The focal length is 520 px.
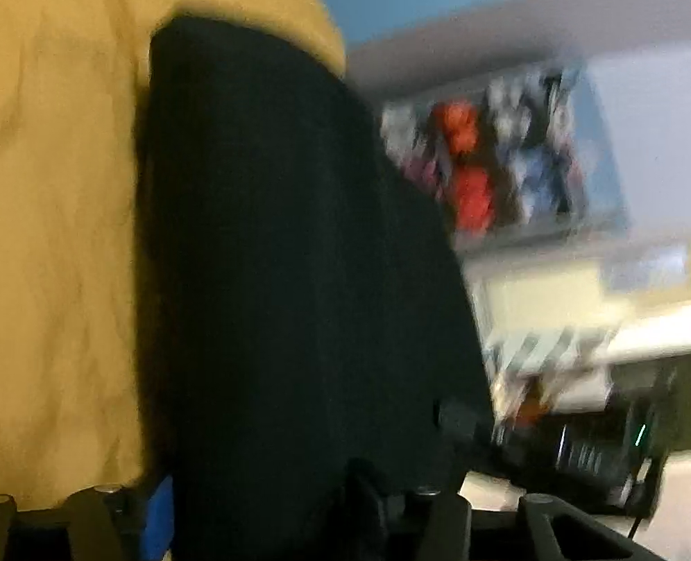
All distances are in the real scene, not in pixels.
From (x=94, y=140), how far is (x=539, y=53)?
170.0 centimetres

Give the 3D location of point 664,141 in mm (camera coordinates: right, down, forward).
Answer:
(1105, -505, 1489)

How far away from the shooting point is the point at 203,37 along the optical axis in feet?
0.494

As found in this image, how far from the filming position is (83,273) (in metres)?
0.123

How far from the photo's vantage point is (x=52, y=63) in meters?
0.129

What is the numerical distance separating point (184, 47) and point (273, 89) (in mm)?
32

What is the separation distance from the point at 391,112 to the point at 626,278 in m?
2.610

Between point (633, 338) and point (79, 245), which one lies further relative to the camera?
point (633, 338)

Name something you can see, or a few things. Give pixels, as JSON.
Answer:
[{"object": "black pants", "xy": [286, 272]}]

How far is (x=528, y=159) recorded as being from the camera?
4.837ft

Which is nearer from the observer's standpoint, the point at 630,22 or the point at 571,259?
the point at 630,22

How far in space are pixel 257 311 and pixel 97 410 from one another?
0.166 ft

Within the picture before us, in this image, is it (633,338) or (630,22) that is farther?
(633,338)

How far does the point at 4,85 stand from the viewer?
0.109 meters

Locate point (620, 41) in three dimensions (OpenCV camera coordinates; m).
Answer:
(0.935, -0.813, 1.417)

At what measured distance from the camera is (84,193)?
0.425 feet

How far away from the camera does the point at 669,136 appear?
4.857 feet

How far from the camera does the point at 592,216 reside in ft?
4.769
